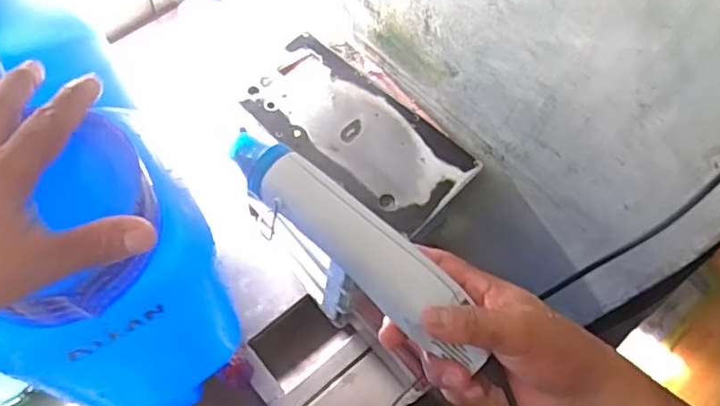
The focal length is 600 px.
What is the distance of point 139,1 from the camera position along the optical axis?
97.7 centimetres

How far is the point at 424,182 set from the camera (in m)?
0.578

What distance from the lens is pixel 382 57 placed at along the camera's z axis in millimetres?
643

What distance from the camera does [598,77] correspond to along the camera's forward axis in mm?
440

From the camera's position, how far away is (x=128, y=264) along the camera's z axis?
35.1 centimetres

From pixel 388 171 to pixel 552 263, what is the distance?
20.9 cm

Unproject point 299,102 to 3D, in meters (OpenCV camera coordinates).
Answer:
(-0.062, -0.102, 0.609)

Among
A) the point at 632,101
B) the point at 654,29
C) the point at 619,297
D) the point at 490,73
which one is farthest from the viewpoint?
the point at 619,297

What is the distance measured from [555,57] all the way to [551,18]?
3.3 centimetres

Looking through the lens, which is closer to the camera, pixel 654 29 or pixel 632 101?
pixel 654 29

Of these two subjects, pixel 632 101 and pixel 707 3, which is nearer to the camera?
pixel 707 3

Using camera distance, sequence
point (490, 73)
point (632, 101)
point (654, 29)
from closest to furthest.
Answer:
1. point (654, 29)
2. point (632, 101)
3. point (490, 73)

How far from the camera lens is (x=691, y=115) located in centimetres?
40.0

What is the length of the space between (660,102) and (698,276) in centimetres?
131.0

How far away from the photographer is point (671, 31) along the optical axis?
0.375m

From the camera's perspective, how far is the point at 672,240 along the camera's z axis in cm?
49.0

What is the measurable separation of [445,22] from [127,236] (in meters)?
0.343

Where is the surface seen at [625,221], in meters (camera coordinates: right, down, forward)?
(0.223, 0.015, 0.513)

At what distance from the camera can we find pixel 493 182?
24.60 inches

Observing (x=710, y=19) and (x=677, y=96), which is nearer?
(x=710, y=19)

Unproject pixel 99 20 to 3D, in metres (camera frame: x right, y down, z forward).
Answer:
(-0.415, -0.291, 0.944)

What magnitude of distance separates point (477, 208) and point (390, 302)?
31.4 cm

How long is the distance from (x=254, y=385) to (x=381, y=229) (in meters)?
0.420
